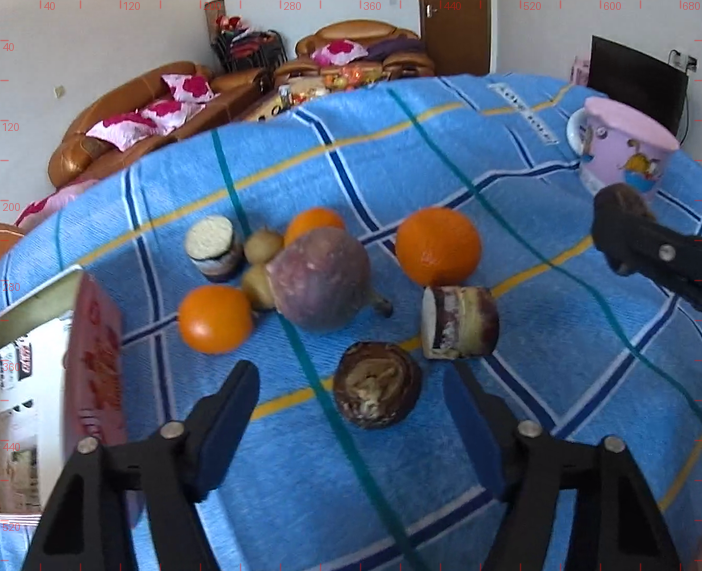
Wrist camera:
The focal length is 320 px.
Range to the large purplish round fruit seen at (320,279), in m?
Roughly 0.133 metres

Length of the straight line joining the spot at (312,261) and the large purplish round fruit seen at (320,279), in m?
Roughly 0.008 metres

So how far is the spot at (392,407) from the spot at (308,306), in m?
Roughly 0.055 metres

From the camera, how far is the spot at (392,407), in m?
Roughly 0.117 metres

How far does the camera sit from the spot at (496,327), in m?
Roughly 0.124 metres

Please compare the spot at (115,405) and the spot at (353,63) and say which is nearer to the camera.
The spot at (115,405)

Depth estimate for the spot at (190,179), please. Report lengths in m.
Roughly 0.206 metres

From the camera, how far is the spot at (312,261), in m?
Roughly 0.134 metres

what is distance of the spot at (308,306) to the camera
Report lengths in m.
Roughly 0.136 metres

